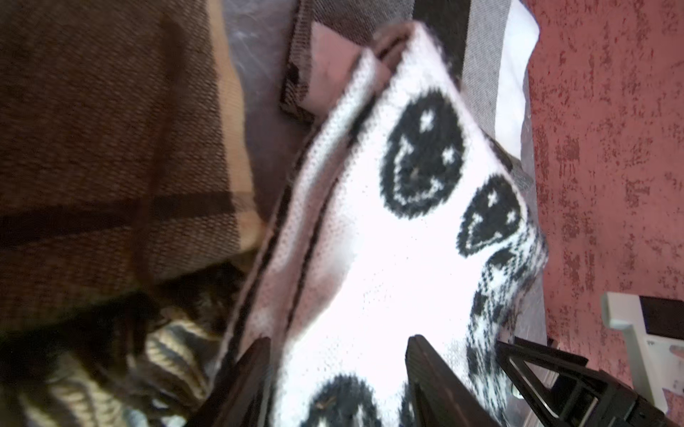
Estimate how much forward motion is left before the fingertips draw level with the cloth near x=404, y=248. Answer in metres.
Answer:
about 0.052 metres
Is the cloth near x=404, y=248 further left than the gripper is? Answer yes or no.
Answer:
no
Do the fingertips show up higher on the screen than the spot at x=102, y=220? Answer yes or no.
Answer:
no
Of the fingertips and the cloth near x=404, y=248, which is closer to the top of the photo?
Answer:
the cloth near x=404, y=248
